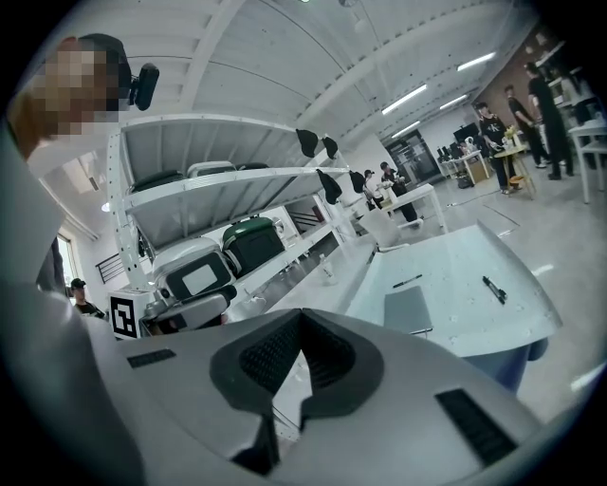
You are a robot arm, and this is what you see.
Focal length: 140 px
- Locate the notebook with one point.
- (408, 310)
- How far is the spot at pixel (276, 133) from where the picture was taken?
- Looking through the camera, the spot at pixel (276, 133) is about 38.7 in away.
